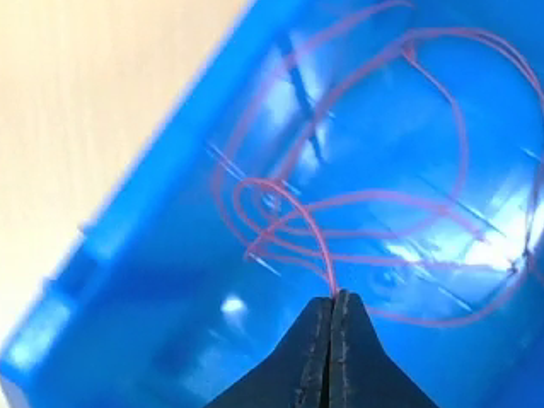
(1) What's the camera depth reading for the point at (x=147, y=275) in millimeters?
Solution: 214 mm
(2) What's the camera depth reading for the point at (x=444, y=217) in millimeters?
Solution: 276 mm
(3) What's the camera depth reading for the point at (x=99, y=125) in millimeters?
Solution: 299 mm
